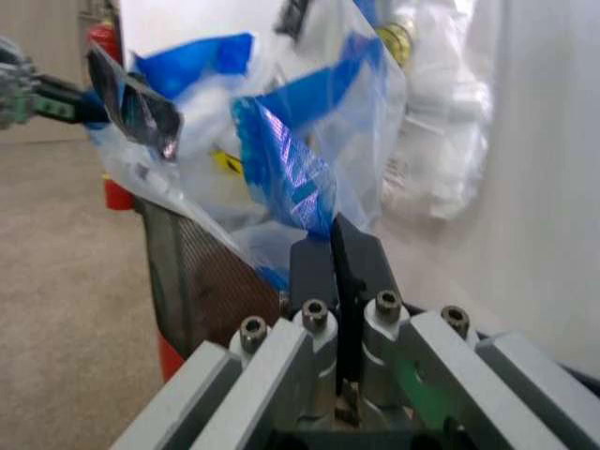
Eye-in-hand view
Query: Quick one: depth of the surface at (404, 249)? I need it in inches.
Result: 20.9 inches
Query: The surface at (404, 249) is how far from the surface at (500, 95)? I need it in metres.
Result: 0.222 metres
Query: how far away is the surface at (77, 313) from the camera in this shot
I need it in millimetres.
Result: 570 millimetres
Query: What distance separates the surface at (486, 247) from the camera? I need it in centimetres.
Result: 46.6 centimetres
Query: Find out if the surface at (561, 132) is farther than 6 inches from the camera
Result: yes
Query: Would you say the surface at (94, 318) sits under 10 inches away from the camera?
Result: no
